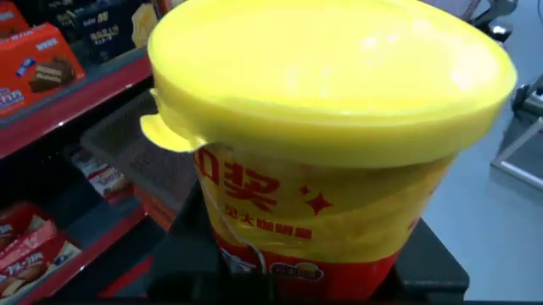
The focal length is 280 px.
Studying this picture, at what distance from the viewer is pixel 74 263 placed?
0.712 meters

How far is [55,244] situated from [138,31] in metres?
0.546

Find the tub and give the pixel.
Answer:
[330, 93]

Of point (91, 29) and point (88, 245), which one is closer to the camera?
point (91, 29)

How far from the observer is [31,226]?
0.677 metres

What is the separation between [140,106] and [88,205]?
1.406 ft

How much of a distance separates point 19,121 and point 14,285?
0.430 meters

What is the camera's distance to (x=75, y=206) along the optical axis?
0.816m

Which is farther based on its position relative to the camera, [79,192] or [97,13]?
[79,192]

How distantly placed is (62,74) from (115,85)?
0.089 meters

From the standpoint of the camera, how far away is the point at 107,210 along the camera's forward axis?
808 millimetres

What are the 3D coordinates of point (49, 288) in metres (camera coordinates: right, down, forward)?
(-0.542, 0.341, 0.674)

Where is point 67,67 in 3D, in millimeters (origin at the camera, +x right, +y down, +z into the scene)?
(-386, -158, 523)

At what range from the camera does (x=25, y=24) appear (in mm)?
577

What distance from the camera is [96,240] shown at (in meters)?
0.752

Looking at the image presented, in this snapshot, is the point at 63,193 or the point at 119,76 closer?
the point at 119,76

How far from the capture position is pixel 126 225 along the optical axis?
78.2cm

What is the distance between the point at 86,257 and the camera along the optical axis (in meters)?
0.722
